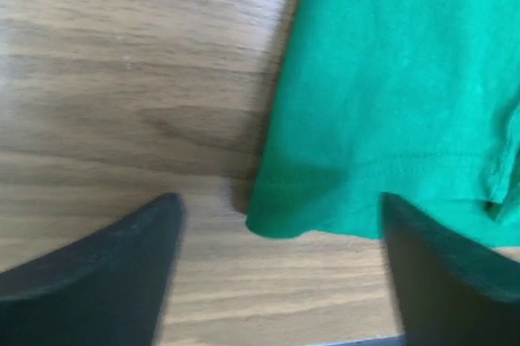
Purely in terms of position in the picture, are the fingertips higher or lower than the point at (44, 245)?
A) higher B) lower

A

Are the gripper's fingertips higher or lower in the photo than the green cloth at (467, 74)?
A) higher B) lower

B

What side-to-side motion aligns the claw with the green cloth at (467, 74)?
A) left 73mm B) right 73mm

B

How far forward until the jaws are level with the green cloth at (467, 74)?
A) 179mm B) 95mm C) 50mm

C

